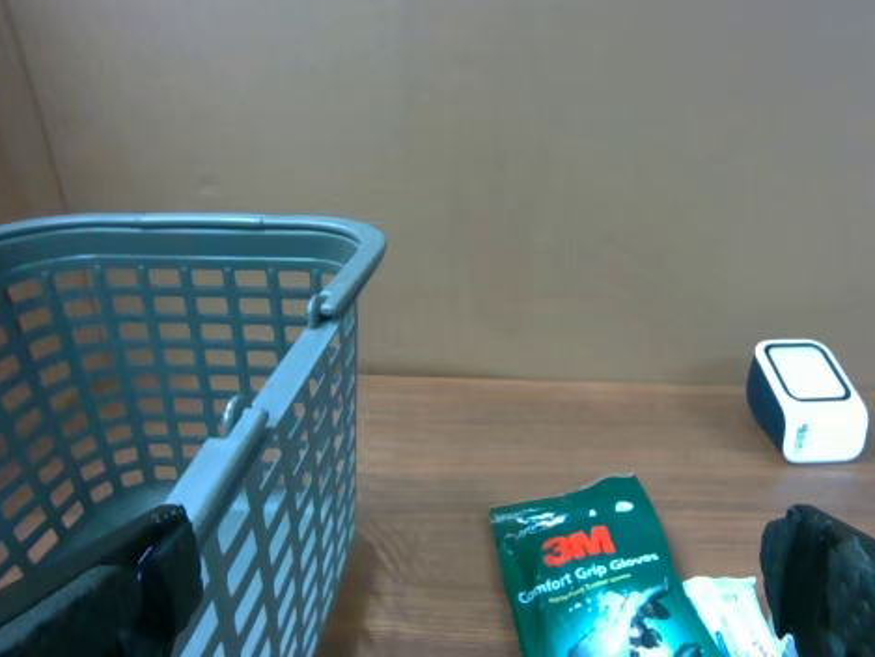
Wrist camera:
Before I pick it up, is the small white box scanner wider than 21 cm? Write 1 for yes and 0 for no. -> 0
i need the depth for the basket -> about 50 cm
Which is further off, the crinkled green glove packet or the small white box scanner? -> the small white box scanner
